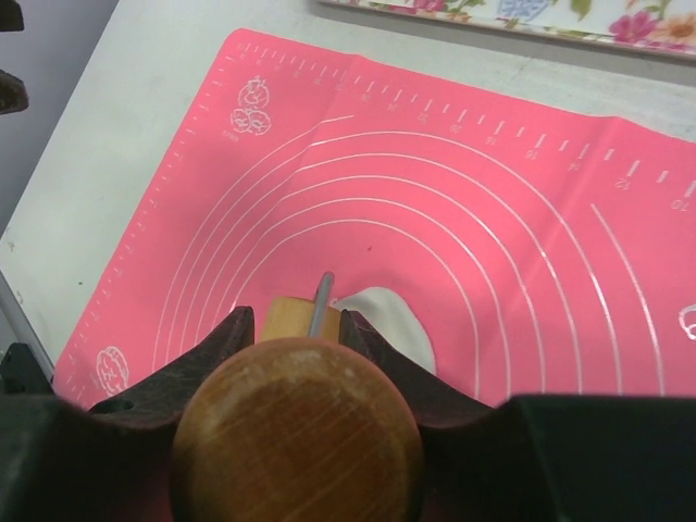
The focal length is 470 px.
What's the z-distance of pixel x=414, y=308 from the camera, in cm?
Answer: 21.5 cm
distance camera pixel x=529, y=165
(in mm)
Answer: 205 mm
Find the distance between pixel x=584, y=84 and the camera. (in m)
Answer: 0.202 m
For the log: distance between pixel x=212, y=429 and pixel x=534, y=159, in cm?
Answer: 18.5 cm
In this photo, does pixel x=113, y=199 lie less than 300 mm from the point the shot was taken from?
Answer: no
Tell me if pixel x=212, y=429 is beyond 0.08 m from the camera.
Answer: no
